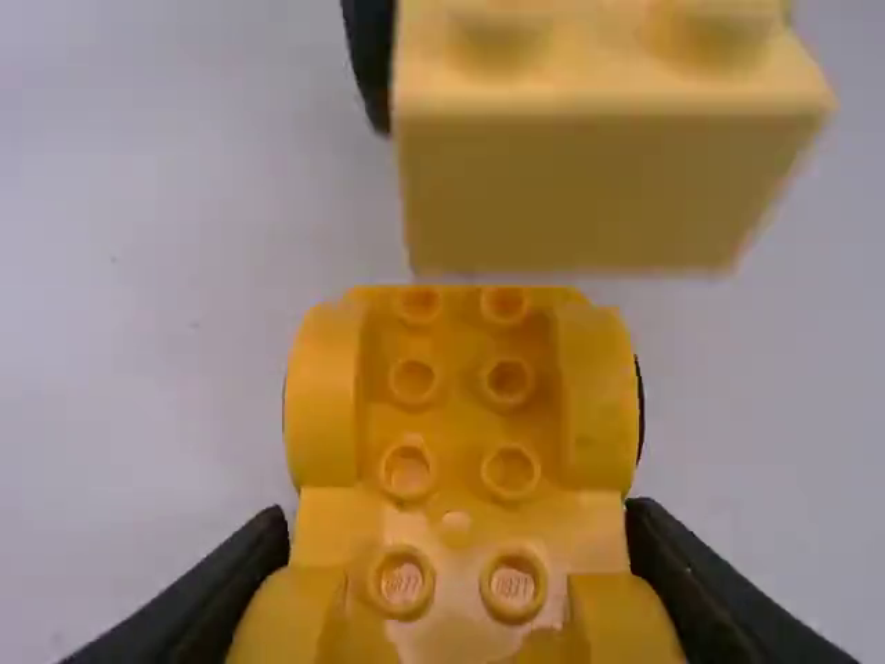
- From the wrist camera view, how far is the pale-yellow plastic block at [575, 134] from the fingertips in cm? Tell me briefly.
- Around 7.4 cm, I'd say.
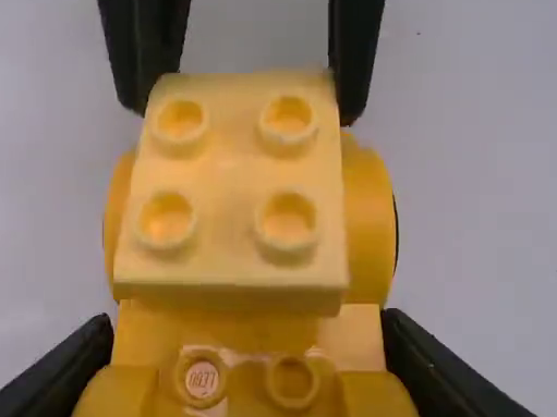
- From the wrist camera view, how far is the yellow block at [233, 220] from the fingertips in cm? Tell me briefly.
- Around 3.9 cm, I'd say.
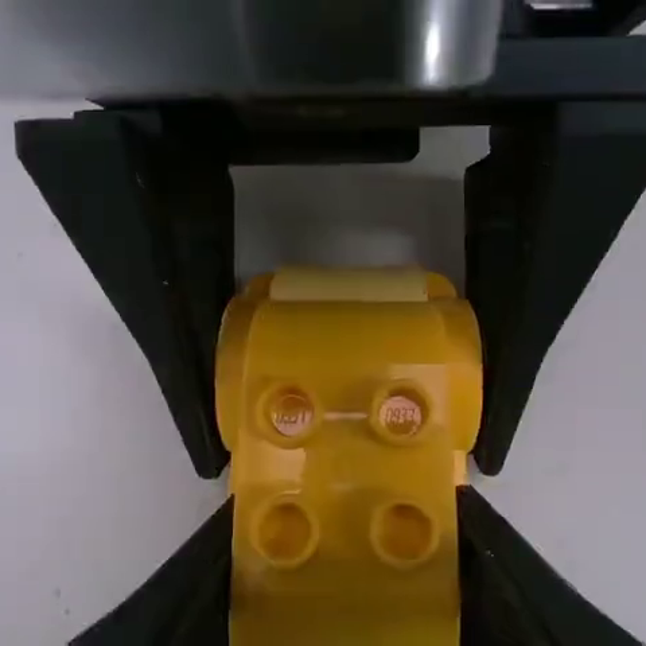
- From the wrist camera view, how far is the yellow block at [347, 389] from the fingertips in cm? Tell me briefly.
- Around 2.8 cm, I'd say.
